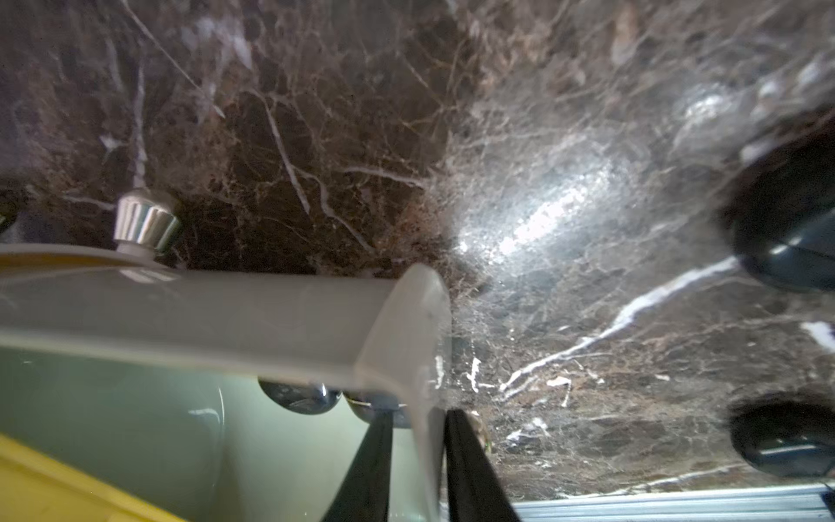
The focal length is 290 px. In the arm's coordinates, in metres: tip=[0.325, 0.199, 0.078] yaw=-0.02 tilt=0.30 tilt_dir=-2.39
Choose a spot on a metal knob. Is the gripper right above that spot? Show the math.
Metal knob: pixel (149, 223)
Going straight down, the gripper lands at: (446, 281)
Gap right in the image ≈ -0.150 m
Gap up in the image ≈ 0.021 m
Image right, in the arm's axes = (cos(yaw), sin(yaw)) = (cos(-0.02), sin(-0.02)) = (1.000, -0.020)
Image up, in the arm's axes = (-sin(yaw), cos(yaw)) = (0.020, 1.000)
Move = gap right · image right + gap up · image up = -0.150 · (1.000, -0.020) + 0.021 · (0.020, 1.000) = (-0.150, 0.024) m
New position = tip + move = (0.325, 0.199) + (-0.150, 0.024) = (0.175, 0.223) m
Length of the move = √((-0.150)² + 0.024²) = 0.152 m
Lined up (within 0.02 m)? 0.152 ≥ 0.02, so no
